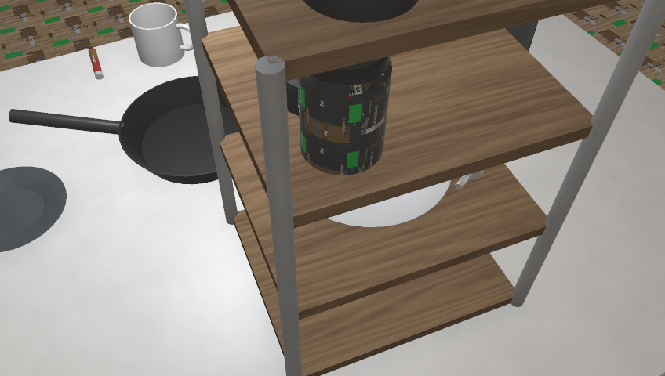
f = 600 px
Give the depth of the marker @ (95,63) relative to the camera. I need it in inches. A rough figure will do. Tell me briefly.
Looks like 45 inches.
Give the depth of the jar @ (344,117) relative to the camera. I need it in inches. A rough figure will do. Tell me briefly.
Looks like 18 inches.
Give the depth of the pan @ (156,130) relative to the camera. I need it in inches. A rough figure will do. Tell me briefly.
Looks like 41 inches.
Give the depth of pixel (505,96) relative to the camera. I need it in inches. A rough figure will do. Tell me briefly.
Looks like 24 inches.
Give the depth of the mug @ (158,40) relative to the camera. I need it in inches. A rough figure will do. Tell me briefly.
Looks like 44 inches.
